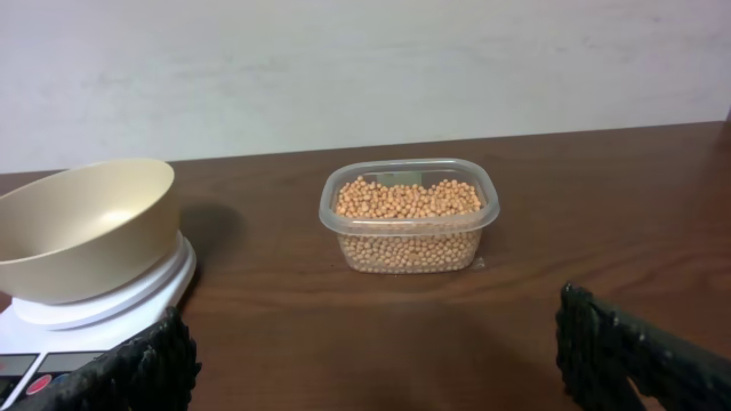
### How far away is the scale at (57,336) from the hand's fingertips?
approx 32.4 cm

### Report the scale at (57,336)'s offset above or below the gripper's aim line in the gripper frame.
down by 14.8 cm

